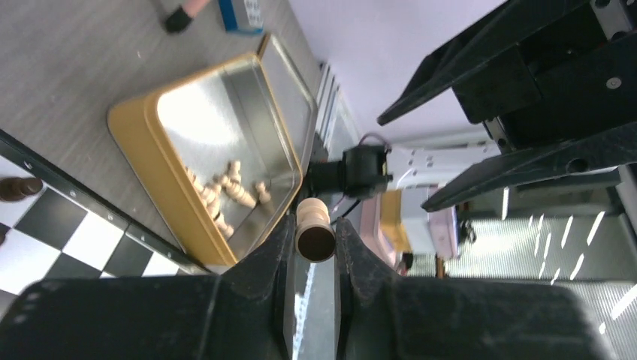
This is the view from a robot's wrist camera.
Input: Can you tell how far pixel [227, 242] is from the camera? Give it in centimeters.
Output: Looking through the camera, pixel [227, 242] is about 38.4 cm away.
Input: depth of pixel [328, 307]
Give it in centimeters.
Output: Seen from the camera, pixel [328, 307] lies at a depth of 61.4 cm.
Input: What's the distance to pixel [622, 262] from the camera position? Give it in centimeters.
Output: Pixel [622, 262] sits 270.4 cm from the camera.
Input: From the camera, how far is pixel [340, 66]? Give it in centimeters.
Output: In camera coordinates, pixel [340, 66] has a depth of 76.0 cm.
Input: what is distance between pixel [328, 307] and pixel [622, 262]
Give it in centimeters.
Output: In the real scene, pixel [328, 307] and pixel [622, 262] are separated by 331.4 cm, point to point.
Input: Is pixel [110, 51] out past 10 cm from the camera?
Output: yep
